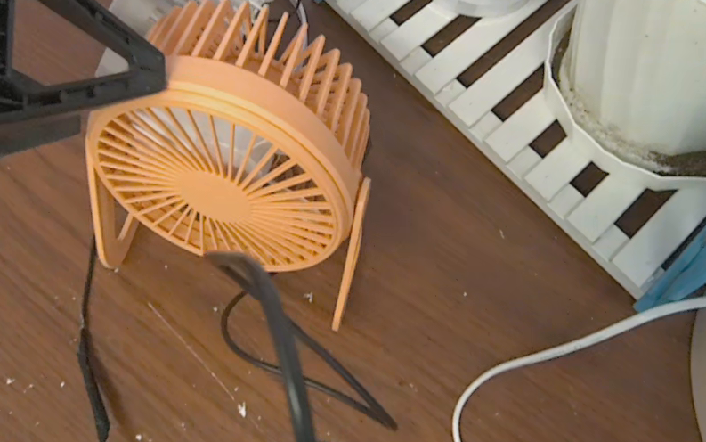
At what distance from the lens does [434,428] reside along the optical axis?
0.329m

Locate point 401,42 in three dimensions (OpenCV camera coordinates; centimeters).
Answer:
(3.2, -11.3, 39.8)

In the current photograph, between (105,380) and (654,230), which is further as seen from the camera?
(654,230)

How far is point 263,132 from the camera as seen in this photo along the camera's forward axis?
238 mm

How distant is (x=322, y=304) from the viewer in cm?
34.9

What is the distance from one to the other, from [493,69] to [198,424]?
10.59 inches

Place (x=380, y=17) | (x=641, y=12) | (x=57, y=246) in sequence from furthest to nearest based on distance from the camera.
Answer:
(x=380, y=17) > (x=57, y=246) > (x=641, y=12)

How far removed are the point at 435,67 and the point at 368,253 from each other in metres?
0.124

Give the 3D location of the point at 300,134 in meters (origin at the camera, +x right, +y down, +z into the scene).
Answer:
(-0.022, -0.033, 0.240)

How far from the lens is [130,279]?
34.7 centimetres

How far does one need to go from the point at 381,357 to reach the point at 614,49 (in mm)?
191

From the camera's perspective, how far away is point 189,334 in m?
0.338

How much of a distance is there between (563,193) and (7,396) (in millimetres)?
333

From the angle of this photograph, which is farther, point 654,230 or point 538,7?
point 538,7

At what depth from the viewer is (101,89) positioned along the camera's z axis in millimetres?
214

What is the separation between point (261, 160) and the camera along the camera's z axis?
0.880ft

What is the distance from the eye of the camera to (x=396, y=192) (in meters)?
0.376

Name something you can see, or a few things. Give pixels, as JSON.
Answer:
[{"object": "white wire", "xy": [456, 423]}, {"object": "thin black cable", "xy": [289, 373]}]
